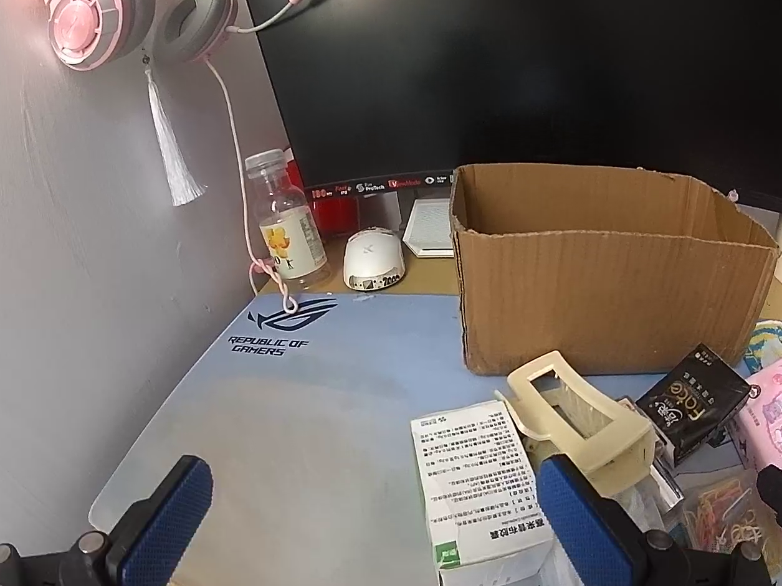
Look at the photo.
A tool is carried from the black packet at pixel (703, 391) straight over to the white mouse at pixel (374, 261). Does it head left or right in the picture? left
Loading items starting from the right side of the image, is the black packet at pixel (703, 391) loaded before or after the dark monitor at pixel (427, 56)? before
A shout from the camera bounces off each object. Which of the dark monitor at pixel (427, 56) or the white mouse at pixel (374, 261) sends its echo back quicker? the dark monitor
